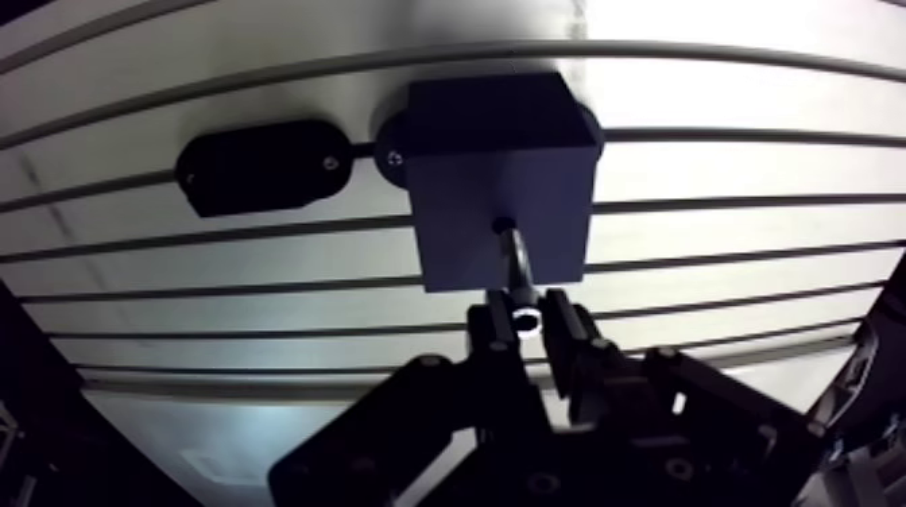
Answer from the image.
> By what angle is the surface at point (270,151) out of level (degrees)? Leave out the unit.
29
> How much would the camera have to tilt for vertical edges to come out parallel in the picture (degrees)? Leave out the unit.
47
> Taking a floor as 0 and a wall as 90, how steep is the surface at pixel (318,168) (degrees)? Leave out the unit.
15
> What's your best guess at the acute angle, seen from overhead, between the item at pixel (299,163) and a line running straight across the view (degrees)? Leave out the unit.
3
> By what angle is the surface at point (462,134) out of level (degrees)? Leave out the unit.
89
